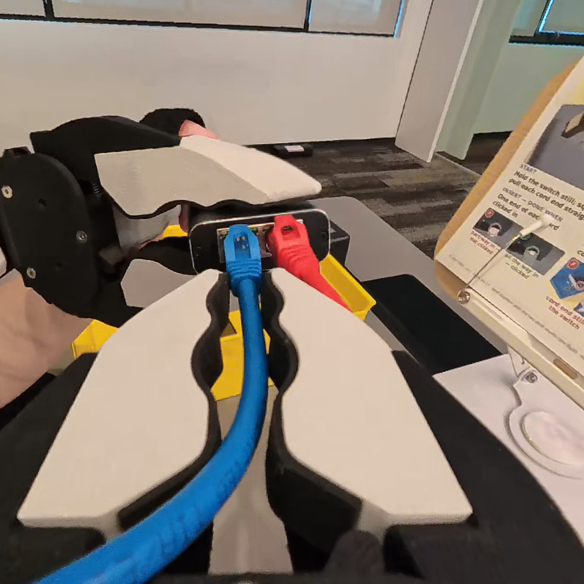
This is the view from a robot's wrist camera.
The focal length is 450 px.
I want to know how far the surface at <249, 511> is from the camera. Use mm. That's 375 mm.
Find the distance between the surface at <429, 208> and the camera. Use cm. Somewhere near 278.8 cm.
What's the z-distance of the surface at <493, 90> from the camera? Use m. About 3.888 m.
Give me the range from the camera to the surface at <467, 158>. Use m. The camera is 3.693 m from the surface at <467, 158>.
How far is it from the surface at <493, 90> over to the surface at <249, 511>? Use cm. About 430.3 cm apart.
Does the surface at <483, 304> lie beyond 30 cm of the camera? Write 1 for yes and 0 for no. 1
